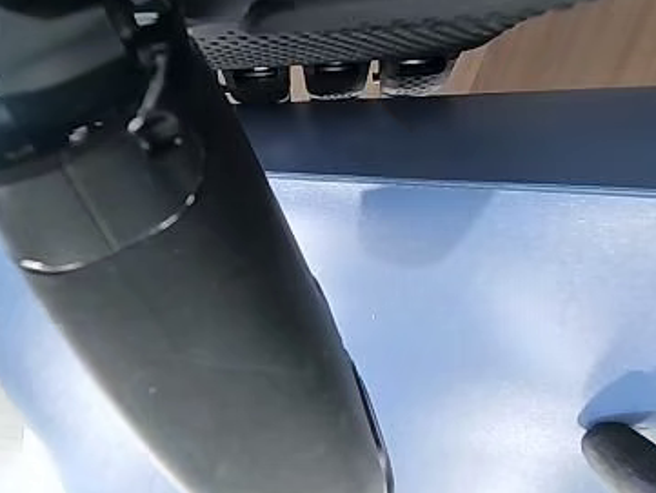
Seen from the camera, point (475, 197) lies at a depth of 5.9 inches.
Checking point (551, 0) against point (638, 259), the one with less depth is point (551, 0).
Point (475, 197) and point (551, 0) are 3.5 inches apart.
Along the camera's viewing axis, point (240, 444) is 3.1 inches out.
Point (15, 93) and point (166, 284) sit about 1.0 inches from each other.
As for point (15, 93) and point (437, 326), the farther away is point (437, 326).
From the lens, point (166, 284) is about 2.5 inches away.
